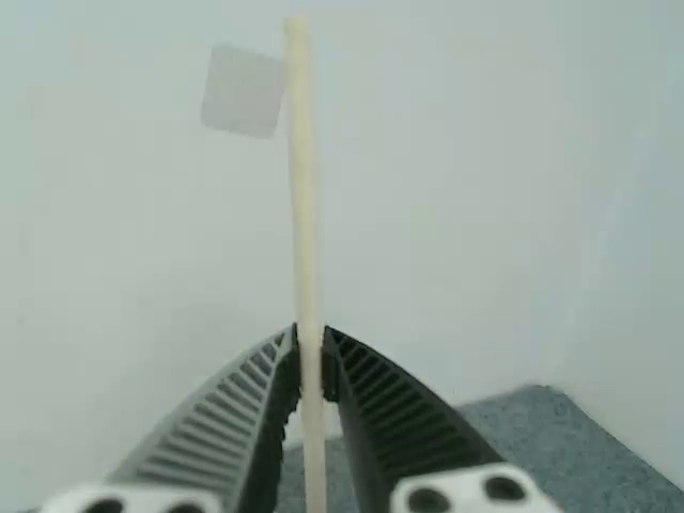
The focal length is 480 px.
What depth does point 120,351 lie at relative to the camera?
1.258 ft

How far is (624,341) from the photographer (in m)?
0.631

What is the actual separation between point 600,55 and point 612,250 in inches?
10.01

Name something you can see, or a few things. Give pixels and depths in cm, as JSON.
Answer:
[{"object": "pale wall", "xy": [513, 192], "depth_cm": 52.4}]

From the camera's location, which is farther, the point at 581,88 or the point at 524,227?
the point at 524,227

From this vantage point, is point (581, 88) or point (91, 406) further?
point (581, 88)

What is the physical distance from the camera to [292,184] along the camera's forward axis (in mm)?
393

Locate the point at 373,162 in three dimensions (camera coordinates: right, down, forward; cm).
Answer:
(2.9, -8.3, 42.3)

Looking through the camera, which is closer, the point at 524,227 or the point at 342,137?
the point at 342,137

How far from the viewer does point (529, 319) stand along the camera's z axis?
0.641 meters

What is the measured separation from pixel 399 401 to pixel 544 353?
67.0 centimetres

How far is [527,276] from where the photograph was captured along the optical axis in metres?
0.599

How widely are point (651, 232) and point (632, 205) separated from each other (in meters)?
0.040

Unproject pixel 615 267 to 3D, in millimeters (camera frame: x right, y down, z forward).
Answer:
(358, 13, 630)

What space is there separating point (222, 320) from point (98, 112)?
0.189m

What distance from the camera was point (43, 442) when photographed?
0.384 meters

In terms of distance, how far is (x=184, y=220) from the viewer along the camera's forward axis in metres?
0.363

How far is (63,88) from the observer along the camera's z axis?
0.961 ft
